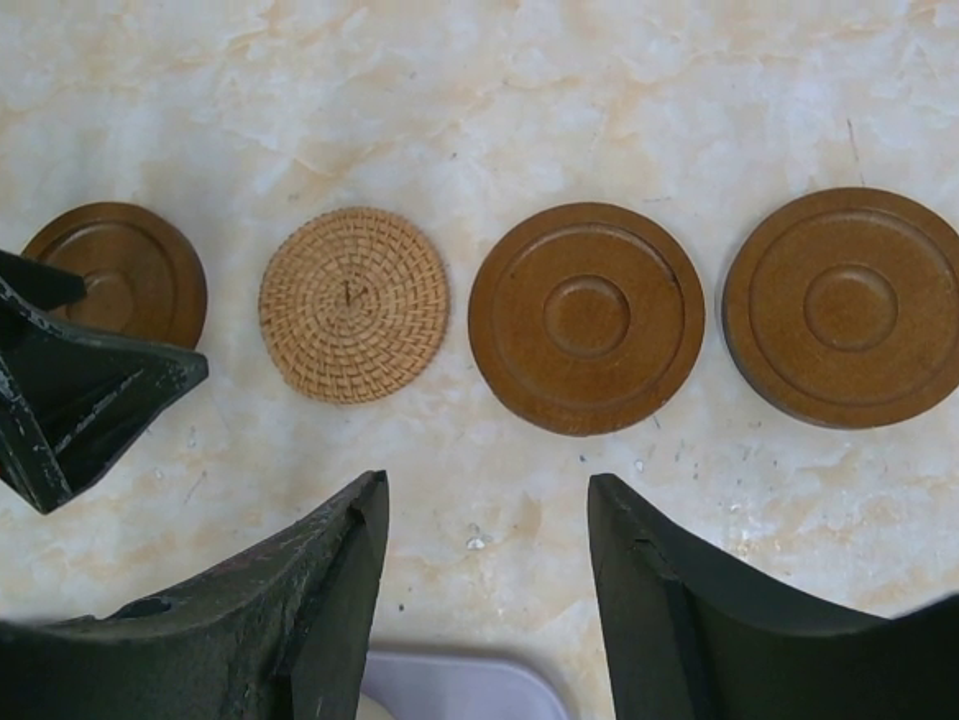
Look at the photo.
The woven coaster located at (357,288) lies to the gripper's left.
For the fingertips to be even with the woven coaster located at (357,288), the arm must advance 16.7 centimeters.
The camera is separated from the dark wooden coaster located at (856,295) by 28.7 centimeters.
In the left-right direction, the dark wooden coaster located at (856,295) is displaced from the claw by 16.3 centimeters to the right.
